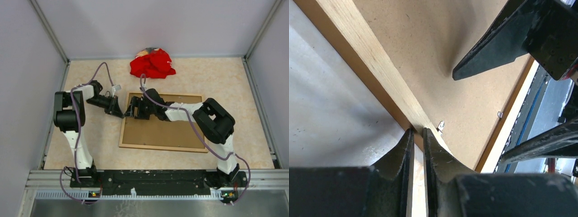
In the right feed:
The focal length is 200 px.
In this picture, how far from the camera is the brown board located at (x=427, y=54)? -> Looks like 15.3 cm.
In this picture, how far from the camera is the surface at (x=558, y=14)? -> Looks like 14.9 cm.
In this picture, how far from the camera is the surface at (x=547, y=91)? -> Looks like 57.3 cm.
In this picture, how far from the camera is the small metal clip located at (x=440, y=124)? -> Looks like 18.6 cm.
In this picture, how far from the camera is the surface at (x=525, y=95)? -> Looks like 42.1 cm.
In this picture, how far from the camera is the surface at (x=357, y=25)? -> Looks like 9.2 cm.
